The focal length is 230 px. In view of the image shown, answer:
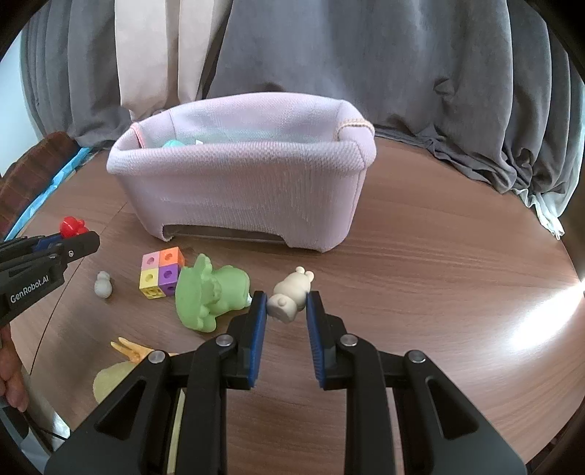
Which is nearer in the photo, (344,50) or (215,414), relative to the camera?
(215,414)

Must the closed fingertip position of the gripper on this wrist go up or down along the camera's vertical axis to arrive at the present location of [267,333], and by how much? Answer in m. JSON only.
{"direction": "down", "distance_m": 0.037}

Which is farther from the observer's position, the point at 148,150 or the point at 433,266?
the point at 433,266

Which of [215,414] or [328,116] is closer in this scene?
[215,414]

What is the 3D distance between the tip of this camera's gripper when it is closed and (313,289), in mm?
63

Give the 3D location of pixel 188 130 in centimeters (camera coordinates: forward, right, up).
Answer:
(23.4, -11.9, 13.2)

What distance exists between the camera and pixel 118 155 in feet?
0.456

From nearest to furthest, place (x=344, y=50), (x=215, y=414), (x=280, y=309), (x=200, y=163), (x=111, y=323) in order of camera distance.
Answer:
1. (x=215, y=414)
2. (x=280, y=309)
3. (x=200, y=163)
4. (x=111, y=323)
5. (x=344, y=50)

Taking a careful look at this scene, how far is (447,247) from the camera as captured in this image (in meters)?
0.217

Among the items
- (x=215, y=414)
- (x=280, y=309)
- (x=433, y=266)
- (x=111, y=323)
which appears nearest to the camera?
(x=215, y=414)

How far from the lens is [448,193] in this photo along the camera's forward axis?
29.3 centimetres

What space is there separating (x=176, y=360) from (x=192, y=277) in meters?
0.095

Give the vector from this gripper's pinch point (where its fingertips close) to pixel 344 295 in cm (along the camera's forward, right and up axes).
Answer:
(5.4, 4.9, -1.3)

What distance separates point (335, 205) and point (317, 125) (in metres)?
0.110

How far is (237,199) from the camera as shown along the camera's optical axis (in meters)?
0.163

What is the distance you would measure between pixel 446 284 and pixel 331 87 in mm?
429

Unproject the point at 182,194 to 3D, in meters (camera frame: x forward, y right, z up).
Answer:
(0.161, -0.081, 0.034)

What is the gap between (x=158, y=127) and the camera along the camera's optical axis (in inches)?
8.18

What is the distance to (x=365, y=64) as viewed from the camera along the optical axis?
32.7cm

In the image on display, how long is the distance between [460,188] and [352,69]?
0.315 m

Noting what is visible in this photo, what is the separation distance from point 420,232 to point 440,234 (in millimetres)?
33

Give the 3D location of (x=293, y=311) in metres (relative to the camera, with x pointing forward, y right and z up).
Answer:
(0.113, 0.004, -0.038)

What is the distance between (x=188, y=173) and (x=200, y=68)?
1.310 ft

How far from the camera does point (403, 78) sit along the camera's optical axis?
0.303 m

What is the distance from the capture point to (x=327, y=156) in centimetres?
12.4

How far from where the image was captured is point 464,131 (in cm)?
30.6

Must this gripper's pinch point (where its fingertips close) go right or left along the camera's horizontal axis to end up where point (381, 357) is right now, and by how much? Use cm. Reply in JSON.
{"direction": "right", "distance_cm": 3.4}
